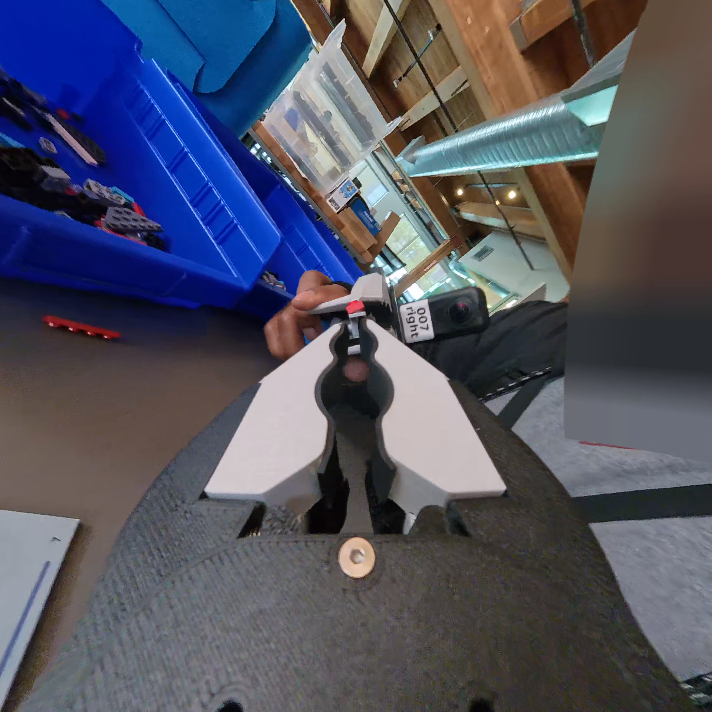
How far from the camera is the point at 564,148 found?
225.1cm

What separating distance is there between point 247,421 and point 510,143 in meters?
3.67

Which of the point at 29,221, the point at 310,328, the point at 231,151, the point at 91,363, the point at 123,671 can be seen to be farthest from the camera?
the point at 231,151

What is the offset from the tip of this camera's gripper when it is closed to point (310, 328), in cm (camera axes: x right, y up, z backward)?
(-4.0, 0.8, -10.4)

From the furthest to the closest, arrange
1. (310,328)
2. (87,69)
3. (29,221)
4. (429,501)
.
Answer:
(87,69) → (310,328) → (29,221) → (429,501)

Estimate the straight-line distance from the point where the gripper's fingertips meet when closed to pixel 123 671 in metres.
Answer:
0.13

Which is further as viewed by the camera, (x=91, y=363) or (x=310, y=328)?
(x=310, y=328)

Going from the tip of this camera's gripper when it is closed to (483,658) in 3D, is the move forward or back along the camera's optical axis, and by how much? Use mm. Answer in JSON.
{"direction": "back", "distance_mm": 112}

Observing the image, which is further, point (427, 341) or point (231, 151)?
point (231, 151)

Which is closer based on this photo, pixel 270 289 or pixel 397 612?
pixel 397 612

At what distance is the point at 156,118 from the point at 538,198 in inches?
169.09

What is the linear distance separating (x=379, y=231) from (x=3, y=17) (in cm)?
163.7

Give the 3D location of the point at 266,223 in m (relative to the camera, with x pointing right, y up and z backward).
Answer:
(-0.075, 0.112, -0.252)

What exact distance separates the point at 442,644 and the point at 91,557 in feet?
0.47

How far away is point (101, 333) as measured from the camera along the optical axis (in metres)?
0.17

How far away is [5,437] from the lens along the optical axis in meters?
0.12

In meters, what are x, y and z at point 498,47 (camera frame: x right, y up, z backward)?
(1.370, 2.966, -2.870)

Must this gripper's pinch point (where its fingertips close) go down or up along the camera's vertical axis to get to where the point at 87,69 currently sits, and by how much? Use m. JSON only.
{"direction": "up", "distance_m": 0.262}

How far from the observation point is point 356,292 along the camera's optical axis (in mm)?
176

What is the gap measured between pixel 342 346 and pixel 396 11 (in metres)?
5.87

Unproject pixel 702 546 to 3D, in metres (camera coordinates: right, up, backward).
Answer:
(0.181, -0.100, -0.156)

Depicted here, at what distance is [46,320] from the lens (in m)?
0.16

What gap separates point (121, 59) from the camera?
0.983 feet

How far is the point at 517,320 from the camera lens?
388 mm

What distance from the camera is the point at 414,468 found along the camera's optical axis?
6.9cm

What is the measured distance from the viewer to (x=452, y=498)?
6.3cm

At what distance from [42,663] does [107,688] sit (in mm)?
100
